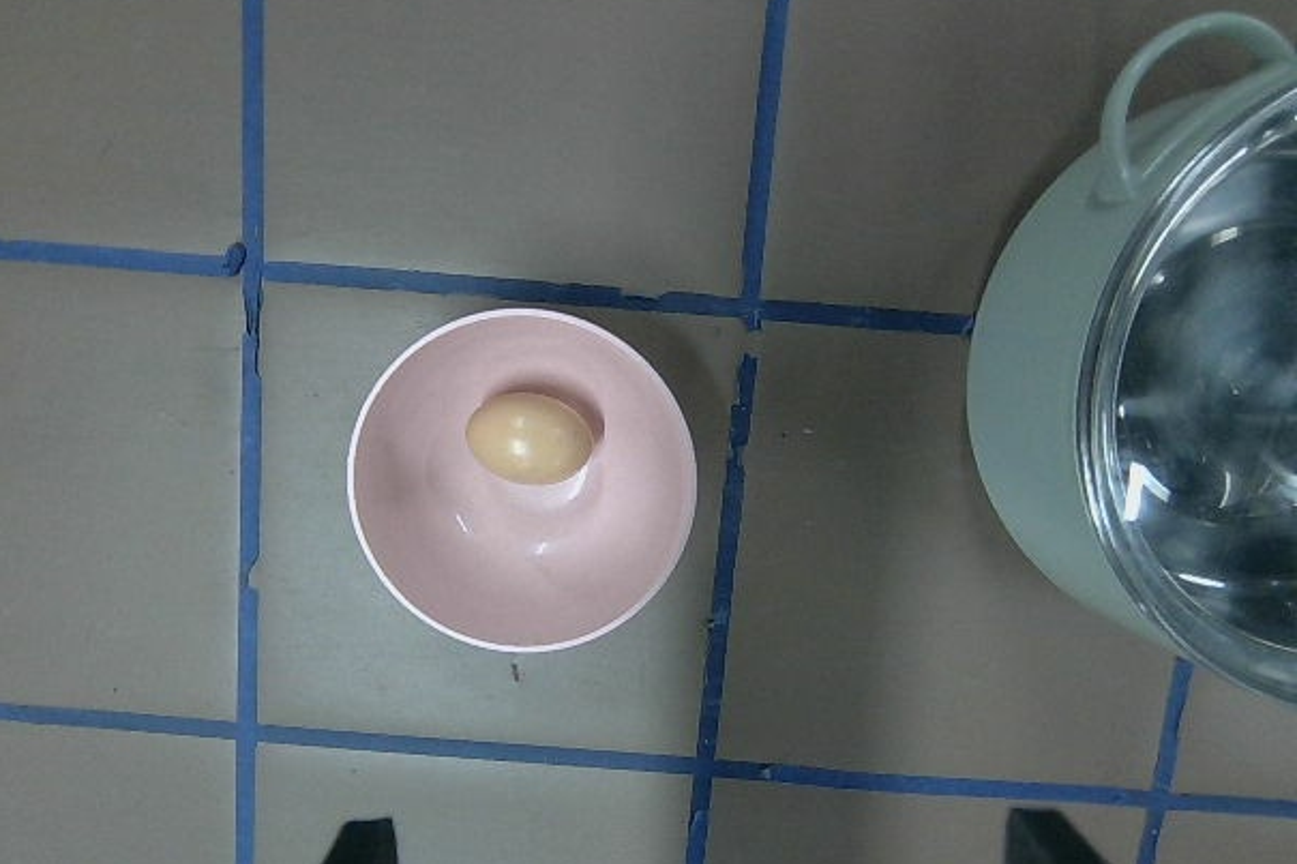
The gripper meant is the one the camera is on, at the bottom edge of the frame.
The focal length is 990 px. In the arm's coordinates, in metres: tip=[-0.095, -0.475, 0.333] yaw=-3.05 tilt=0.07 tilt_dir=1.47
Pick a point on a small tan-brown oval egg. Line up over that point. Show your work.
Small tan-brown oval egg: at (528, 438)
Going straight down, the gripper lands at: (653, 498)
Gap right in the image ≈ -0.057 m
Gap up in the image ≈ 0.027 m
Image right, in the arm's axes = (cos(yaw), sin(yaw)) = (cos(-3.05), sin(-3.05)) = (-0.996, -0.091)
Image up, in the arm's axes = (-sin(yaw), cos(yaw)) = (0.091, -0.996)
Move = gap right × image right + gap up × image up = -0.057 × (-0.996, -0.091) + 0.027 × (0.091, -0.996) = (0.059, -0.022) m
Target = tip + move = (-0.095, -0.475) + (0.059, -0.022) = (-0.036, -0.497) m
Length of the move = √(0.059² + (-0.022)²) = 0.063 m
Lined up before moving (within 0.02 m)? 0.063 ≥ 0.02, so no
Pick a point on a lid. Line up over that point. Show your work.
Lid: at (1190, 365)
Going straight down, the gripper lands at: (653, 498)
Gap right in the image ≈ 0.240 m
Gap up in the image ≈ 0.058 m
Image right, in the arm's axes = (cos(yaw), sin(yaw)) = (cos(-3.05), sin(-3.05)) = (-0.996, -0.091)
Image up, in the arm's axes = (-sin(yaw), cos(yaw)) = (0.091, -0.996)
Move = gap right × image right + gap up × image up = 0.240 × (-0.996, -0.091) + 0.058 × (0.091, -0.996) = (-0.234, -0.080) m
Target = tip + move = (-0.095, -0.475) + (-0.234, -0.080) = (-0.329, -0.555) m
Length of the move = √((-0.234)² + (-0.080)²) = 0.247 m
Lined up before moving (within 0.02 m)? 0.247 ≥ 0.02, so no
